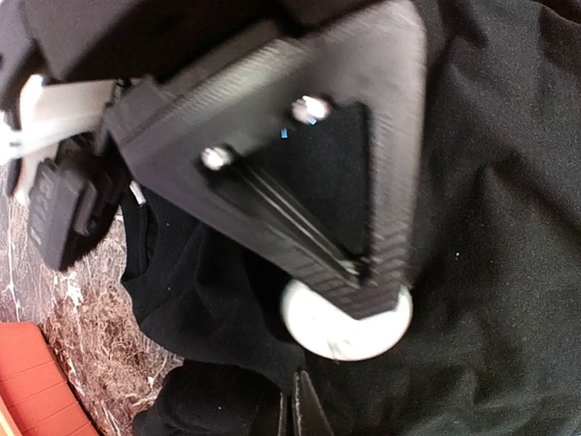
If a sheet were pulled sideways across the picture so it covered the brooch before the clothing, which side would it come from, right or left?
Left.

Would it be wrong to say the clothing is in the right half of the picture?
No.

